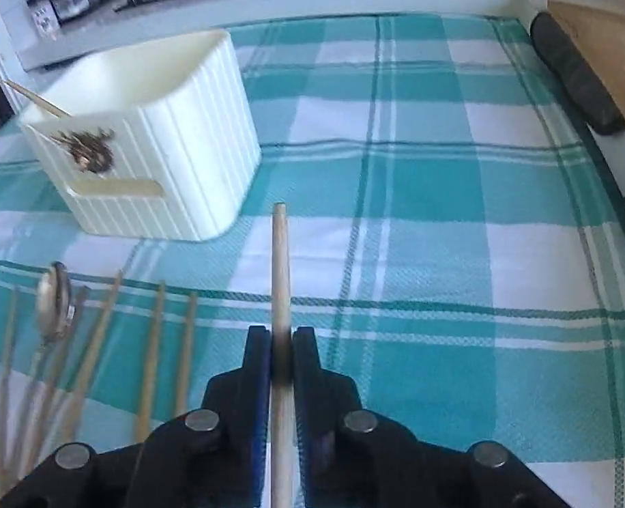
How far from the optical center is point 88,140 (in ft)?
0.824

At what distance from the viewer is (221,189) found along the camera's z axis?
11.96 inches

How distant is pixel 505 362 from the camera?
0.735ft

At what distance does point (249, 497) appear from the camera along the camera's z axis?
0.063 metres

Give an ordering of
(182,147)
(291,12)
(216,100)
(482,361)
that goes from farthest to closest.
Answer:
(291,12) > (216,100) > (182,147) > (482,361)

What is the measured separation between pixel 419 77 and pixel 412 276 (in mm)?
282

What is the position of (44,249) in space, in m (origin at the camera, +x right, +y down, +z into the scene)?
(-0.253, -0.001, 0.341)

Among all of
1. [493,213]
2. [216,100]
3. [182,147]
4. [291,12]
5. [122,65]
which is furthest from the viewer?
[291,12]

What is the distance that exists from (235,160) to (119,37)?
57.9 cm

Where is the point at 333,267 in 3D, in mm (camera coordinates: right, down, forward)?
(15, 10, 289)

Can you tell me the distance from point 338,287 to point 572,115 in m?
0.308

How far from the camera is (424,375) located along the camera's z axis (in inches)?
9.05

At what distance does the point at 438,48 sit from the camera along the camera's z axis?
1.617 ft

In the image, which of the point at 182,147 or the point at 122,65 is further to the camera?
the point at 122,65

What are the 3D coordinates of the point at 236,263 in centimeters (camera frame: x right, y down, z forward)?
(-5.5, 0.7, 30.3)

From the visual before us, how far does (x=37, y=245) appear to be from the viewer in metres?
0.347

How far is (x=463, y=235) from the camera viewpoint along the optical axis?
0.951 ft

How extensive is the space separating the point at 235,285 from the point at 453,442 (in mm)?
176

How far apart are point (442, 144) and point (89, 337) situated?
335 millimetres

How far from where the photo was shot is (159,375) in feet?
0.815

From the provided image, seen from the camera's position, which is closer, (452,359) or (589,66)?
(452,359)

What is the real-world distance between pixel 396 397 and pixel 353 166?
20.4 cm

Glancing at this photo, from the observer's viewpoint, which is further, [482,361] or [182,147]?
[182,147]
